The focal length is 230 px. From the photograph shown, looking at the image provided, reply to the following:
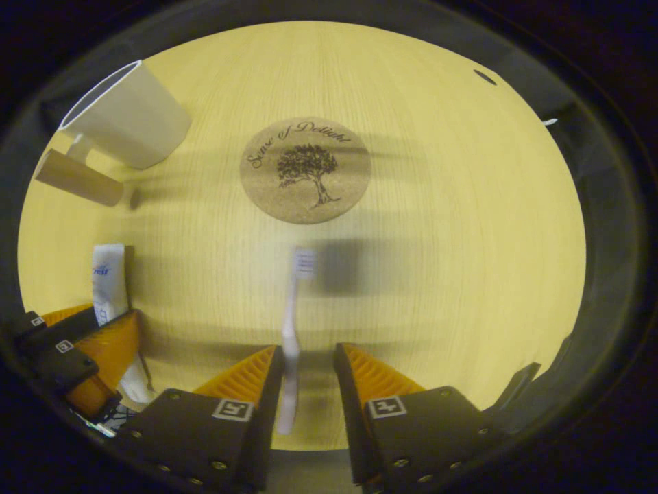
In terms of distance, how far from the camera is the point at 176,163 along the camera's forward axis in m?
0.143

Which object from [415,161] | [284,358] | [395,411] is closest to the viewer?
[395,411]

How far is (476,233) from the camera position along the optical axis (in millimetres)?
159

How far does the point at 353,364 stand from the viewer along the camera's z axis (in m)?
0.111

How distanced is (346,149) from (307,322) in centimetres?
14.7

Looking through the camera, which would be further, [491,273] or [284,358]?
[491,273]

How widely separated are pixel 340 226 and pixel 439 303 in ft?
0.342

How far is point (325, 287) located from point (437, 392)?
0.104 meters

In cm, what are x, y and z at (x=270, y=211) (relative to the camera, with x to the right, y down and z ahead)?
(-4.0, -2.8, 14.7)

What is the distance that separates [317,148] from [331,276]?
10.8 centimetres

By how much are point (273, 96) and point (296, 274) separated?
0.589 feet

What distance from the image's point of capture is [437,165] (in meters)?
0.159

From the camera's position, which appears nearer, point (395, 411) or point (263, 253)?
point (395, 411)

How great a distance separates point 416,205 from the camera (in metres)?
0.156

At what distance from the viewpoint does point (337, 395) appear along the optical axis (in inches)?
5.63

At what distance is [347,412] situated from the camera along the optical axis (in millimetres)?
79

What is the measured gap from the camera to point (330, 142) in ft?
0.499

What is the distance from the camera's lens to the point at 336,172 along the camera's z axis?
15.1 cm

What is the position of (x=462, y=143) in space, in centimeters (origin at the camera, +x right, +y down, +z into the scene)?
(13.2, -11.3, 16.2)

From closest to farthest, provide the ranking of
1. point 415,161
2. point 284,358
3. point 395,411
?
point 395,411
point 284,358
point 415,161

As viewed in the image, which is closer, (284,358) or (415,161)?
(284,358)

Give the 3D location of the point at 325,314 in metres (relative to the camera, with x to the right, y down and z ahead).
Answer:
(-0.002, 0.053, 0.147)
